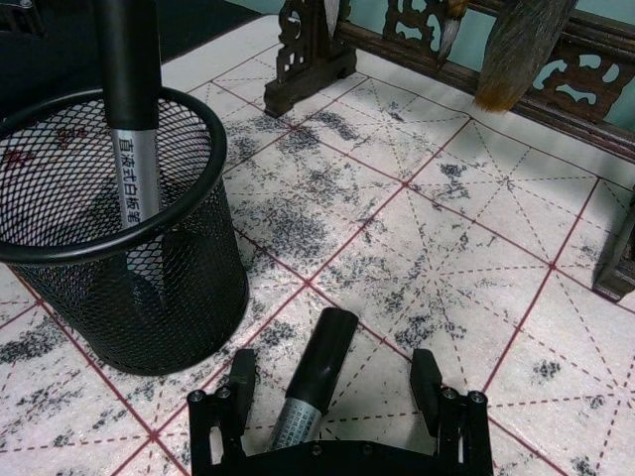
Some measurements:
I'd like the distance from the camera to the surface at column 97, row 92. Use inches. Around 6 in
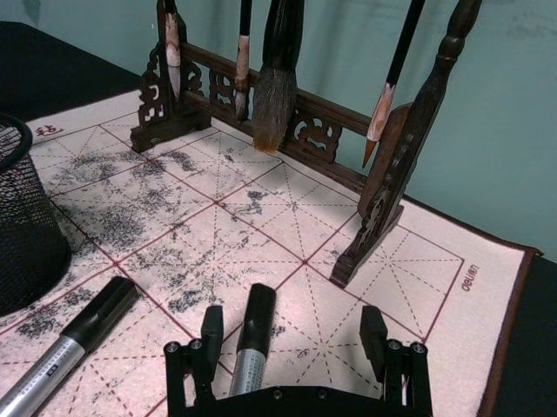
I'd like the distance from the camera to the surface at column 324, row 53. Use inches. Around 14 in
